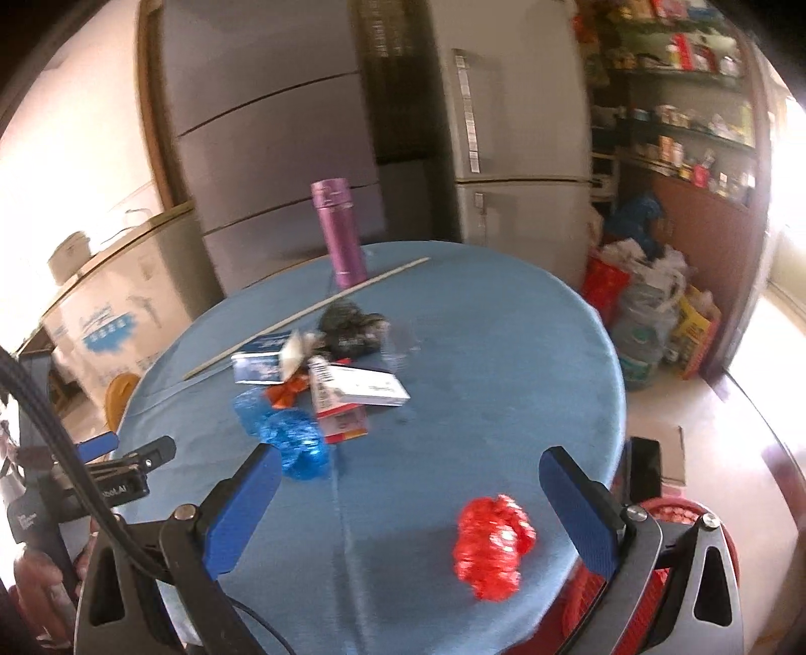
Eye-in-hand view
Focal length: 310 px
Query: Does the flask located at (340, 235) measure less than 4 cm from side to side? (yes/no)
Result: No
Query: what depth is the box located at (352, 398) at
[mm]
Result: 280 mm
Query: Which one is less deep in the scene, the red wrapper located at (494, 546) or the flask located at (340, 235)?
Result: The red wrapper
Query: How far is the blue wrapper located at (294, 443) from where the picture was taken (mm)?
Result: 267 mm
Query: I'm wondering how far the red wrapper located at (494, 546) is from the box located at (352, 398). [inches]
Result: 6.9 in
